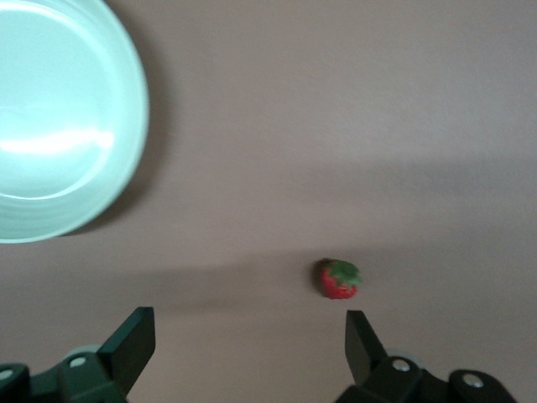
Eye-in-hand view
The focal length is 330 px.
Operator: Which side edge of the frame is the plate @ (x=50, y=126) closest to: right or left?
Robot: left
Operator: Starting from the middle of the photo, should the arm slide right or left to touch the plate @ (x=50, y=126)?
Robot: left
